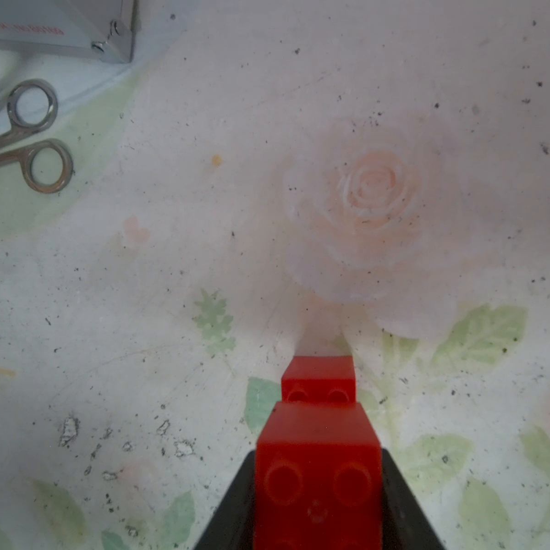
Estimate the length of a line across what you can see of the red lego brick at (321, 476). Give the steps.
Real span ~ 3.1 cm
Edges: (255, 475), (381, 477)
Span in pixels = sqrt((381 - 255)**2 + (477 - 475)**2) = 126 px
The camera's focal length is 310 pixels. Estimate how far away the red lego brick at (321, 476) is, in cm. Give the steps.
Depth = focal length * real span / span in pixels = 310 * 3.1 / 126 = 7.6 cm
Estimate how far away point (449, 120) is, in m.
0.163
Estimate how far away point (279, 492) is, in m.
0.074
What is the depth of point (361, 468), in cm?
7.5
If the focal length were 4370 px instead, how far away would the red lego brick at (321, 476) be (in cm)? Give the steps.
Depth = focal length * real span / span in pixels = 4370 * 3.1 / 126 = 107.5 cm
